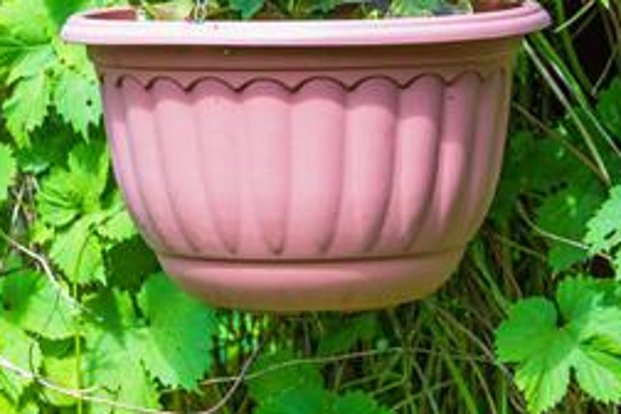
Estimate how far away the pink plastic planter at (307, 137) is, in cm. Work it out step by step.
Opposite edges: (63, 37), (549, 25)
Actual size ≈ 26.7 cm
Size in the image = √((549 - 63)² + (37 - 25)²) = 486 px
Focal length ≈ 3270 px
Distance from the camera = focal length · actual size / size in the image = 3270 · 26.7 / 486 = 179.6 cm
